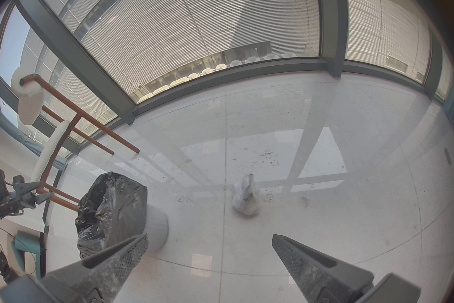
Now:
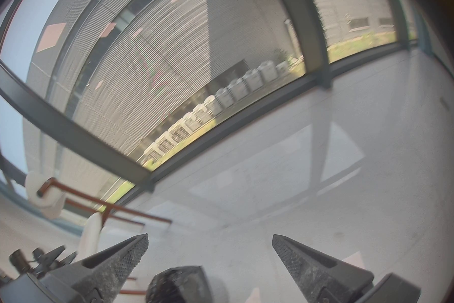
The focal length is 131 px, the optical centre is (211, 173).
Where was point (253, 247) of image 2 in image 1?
[208, 186]
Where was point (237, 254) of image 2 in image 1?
[190, 191]
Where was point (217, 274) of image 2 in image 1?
[163, 209]
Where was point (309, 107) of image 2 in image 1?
[310, 82]
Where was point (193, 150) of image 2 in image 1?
[182, 90]
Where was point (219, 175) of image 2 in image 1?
[198, 115]
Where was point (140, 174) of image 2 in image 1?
[125, 105]
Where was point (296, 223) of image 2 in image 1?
[260, 172]
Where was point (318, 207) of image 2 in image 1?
[289, 164]
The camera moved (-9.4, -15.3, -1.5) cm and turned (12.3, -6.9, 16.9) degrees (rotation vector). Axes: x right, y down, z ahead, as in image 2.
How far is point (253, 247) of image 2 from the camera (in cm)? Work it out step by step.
In image 1: (208, 186)
Lens distortion: too large to triangulate
Estimated depth ≈ 46.4 cm
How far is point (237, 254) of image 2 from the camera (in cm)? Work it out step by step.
In image 1: (190, 191)
Lens distortion: too large to triangulate
Estimated depth ≈ 48.3 cm
